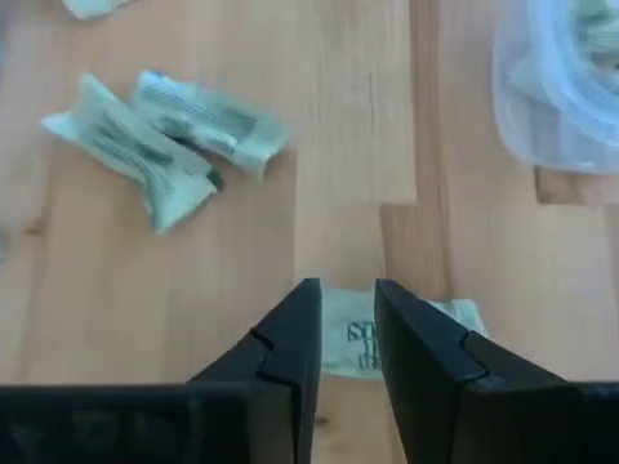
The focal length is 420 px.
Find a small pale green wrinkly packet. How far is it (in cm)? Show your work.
Position in the image: (204, 117)
Opposite edges: (135, 85), (279, 153)
Apparent span = sqrt((279 - 135)**2 + (153 - 85)**2) = 159 px
Real span ~ 5.8 cm
Distance = focal length * real span / apparent span = 420 * 5.8 / 159 = 15.3 cm
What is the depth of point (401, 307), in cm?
9.0
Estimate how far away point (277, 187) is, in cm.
15.1
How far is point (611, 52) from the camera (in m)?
0.151
